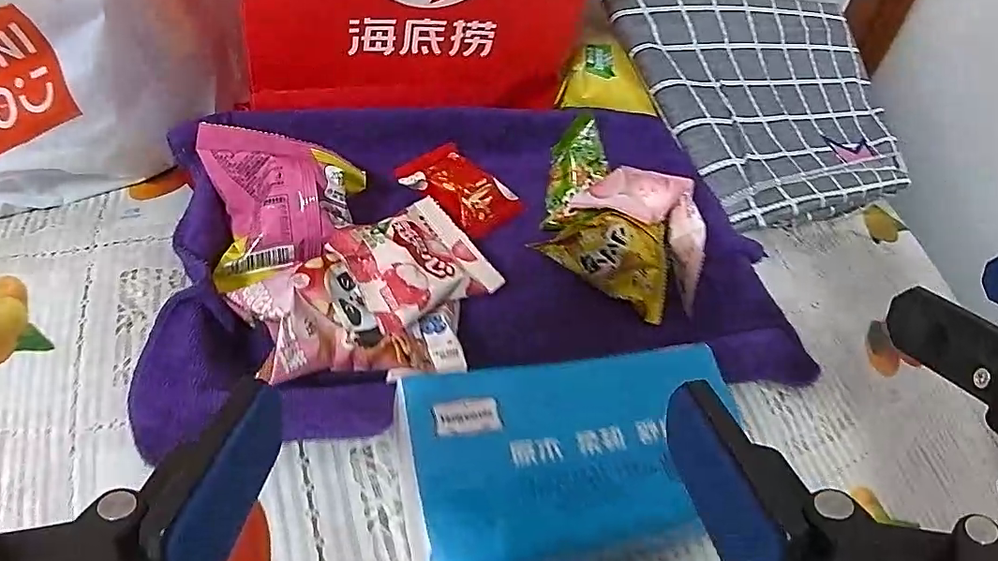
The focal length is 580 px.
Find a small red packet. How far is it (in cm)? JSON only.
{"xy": [457, 188], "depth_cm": 35.8}
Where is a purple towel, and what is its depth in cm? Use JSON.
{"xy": [335, 380], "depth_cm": 25.4}
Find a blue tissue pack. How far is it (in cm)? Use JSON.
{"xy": [551, 483], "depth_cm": 20.7}
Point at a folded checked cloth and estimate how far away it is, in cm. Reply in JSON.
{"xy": [757, 99], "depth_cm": 47.4}
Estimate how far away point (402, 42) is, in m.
0.36
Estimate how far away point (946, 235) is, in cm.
53.2
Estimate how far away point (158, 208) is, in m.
0.34
